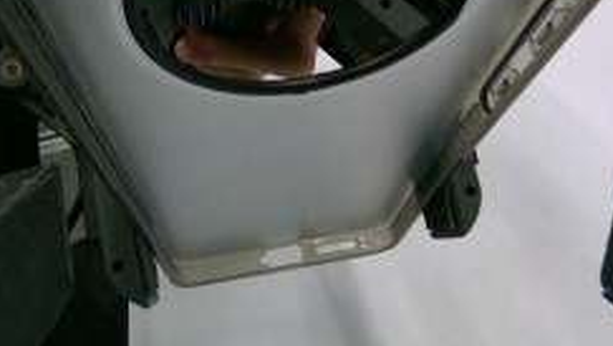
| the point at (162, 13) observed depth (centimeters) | 15.0 |
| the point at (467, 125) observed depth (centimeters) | 13.2 |
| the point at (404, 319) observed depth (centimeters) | 23.7 |
